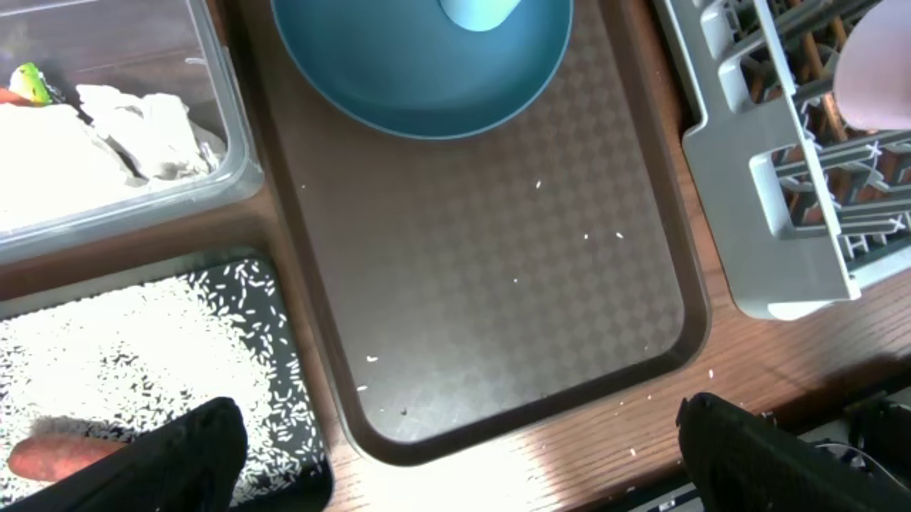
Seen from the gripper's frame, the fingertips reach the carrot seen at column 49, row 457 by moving 24.9 centimetres left, 16.0 centimetres down and 12.5 centimetres forward.
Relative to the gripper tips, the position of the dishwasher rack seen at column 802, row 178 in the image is higher.
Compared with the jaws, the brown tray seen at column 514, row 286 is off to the right.
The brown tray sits 35.9 centimetres from the camera.
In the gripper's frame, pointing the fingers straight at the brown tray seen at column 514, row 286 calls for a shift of 4.3 centimetres right and 10.6 centimetres down.
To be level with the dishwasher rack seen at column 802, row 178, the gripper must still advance 23.1 centimetres.
